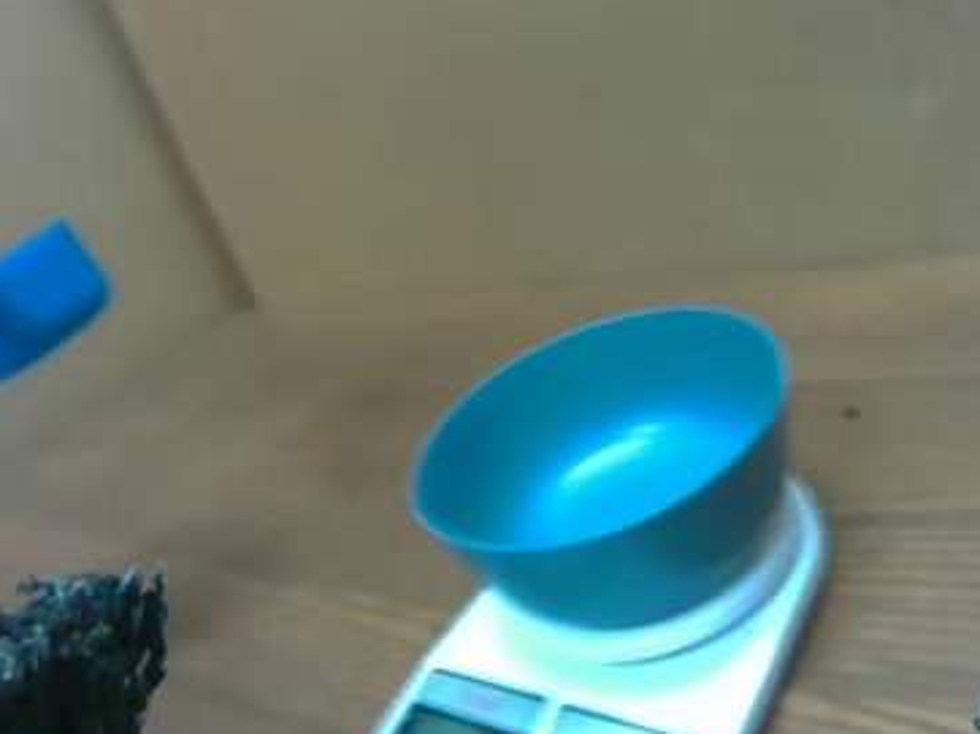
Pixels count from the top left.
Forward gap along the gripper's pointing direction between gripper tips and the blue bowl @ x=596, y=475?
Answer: 29.1 centimetres
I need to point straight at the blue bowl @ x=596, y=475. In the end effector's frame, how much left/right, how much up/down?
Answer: 0.1 centimetres to the left / 19.1 centimetres down
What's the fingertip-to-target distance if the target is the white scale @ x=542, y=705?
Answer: 28.5 centimetres
